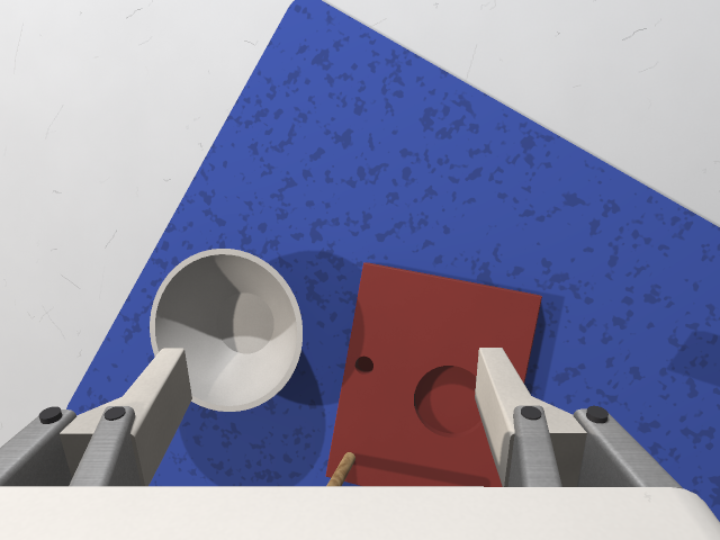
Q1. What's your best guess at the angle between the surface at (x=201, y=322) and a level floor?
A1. 42 deg

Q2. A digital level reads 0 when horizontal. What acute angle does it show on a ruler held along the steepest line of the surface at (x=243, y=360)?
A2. 41 deg

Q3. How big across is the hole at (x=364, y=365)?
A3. 0.01 m

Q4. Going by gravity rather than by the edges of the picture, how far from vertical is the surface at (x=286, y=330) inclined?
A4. 44 deg

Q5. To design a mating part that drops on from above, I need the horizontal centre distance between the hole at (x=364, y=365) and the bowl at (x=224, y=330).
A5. 0.07 m

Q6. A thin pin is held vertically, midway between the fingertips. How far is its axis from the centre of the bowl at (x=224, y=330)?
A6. 0.08 m

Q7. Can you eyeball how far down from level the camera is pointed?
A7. 79 deg

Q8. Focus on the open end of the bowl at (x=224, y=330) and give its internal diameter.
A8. 0.08 m

